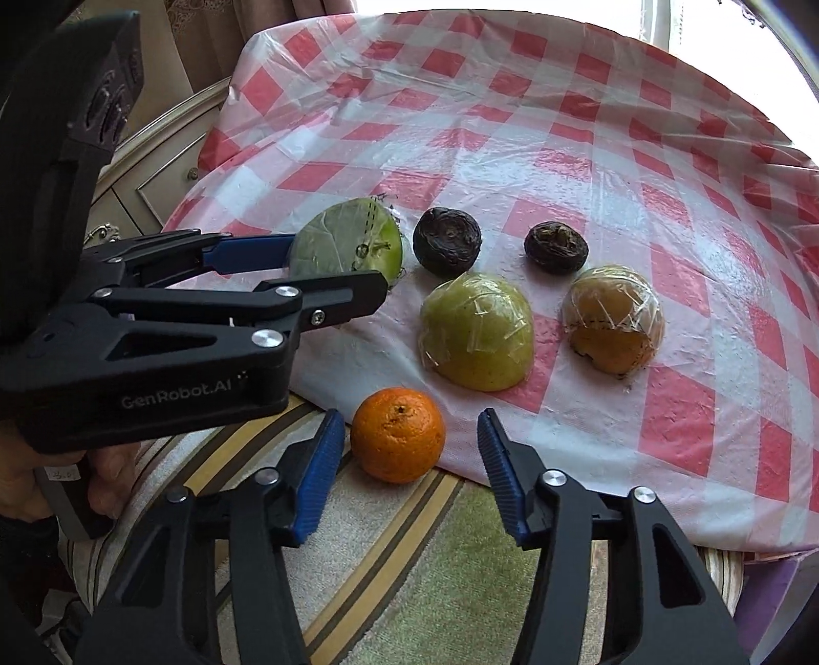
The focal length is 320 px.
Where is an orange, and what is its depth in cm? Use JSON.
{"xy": [399, 433], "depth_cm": 10.9}
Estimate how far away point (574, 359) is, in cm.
14.7
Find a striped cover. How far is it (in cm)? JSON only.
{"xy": [408, 573], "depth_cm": 8.8}
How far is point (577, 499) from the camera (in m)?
0.065
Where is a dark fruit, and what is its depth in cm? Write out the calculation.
Position in the image: (448, 236)
Edges: (414, 232), (478, 253)
Span in the image = √((478 - 414)² + (253 - 232)²) = 67 px
Actual span ≈ 3.9 cm
Distance from the camera = focal length × actual span / span in the image = 320 × 3.9 / 67 = 18.6 cm
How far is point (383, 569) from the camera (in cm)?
8.8
